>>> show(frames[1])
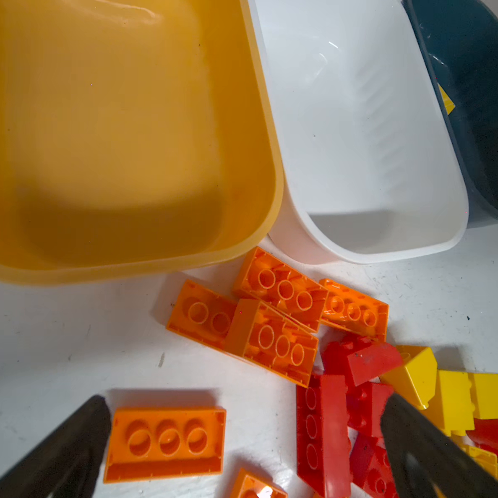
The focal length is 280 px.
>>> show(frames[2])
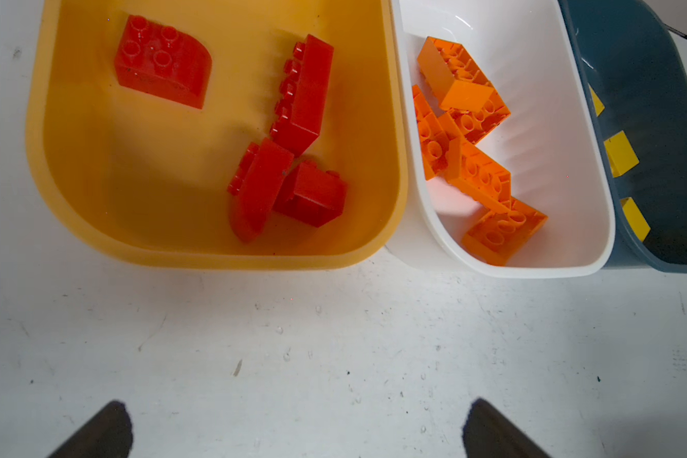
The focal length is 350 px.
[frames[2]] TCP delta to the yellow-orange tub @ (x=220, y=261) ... 27 mm left, 13 mm up, 51 mm forward
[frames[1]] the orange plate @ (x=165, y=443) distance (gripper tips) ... 101 mm
